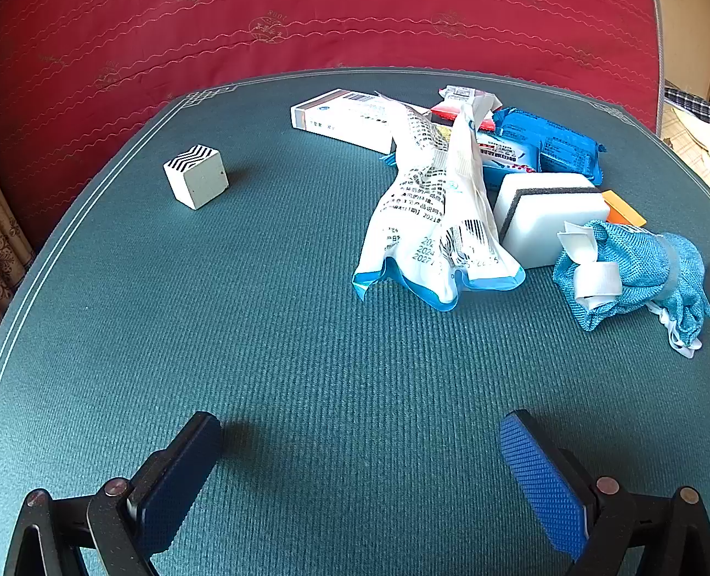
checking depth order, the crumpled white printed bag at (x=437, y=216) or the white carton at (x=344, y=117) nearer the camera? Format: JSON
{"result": "crumpled white printed bag"}
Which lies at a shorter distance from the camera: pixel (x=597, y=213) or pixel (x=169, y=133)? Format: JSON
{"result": "pixel (x=597, y=213)"}
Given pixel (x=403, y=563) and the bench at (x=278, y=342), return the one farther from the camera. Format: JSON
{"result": "bench at (x=278, y=342)"}
